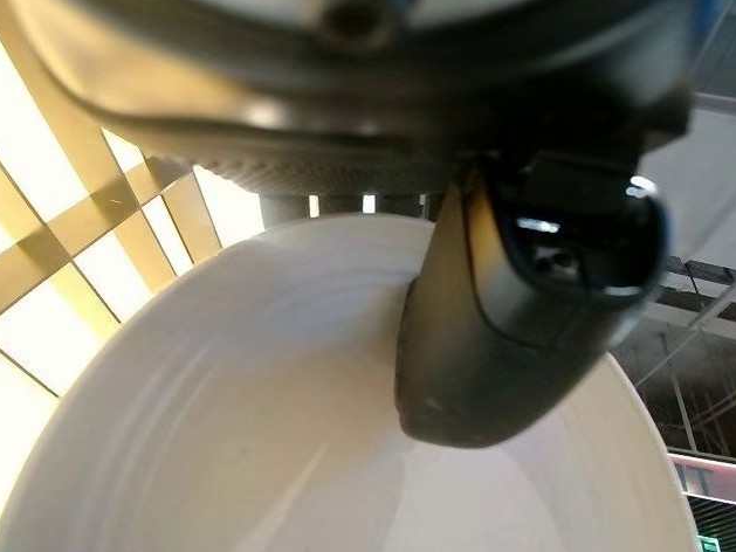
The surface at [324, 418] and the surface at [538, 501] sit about 8 centimetres from each other.
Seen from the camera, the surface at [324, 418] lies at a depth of 10 centimetres.
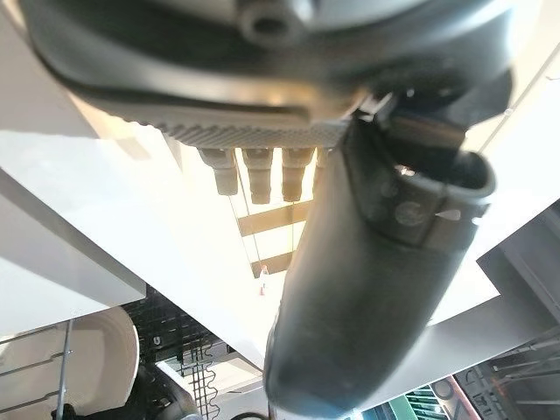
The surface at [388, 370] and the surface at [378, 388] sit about 1 centimetre from each other.
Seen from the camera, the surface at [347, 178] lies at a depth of 6 centimetres.
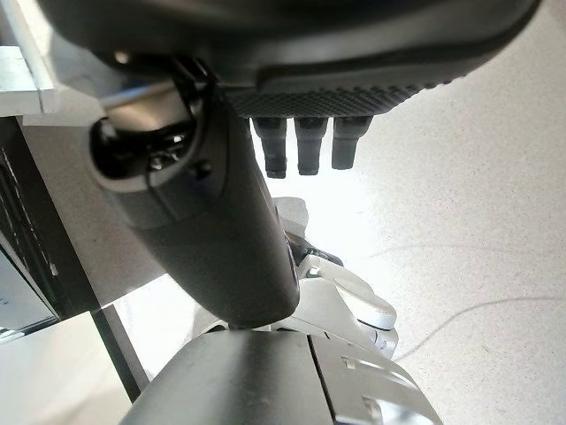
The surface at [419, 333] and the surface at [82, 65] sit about 73 centimetres from each other.
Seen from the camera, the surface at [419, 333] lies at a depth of 62 centimetres.
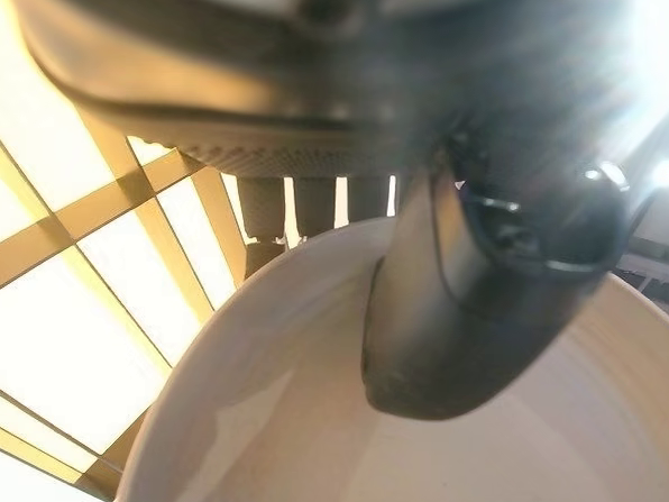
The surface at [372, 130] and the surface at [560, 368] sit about 11 centimetres from each other.
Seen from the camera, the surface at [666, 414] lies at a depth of 10 centimetres.
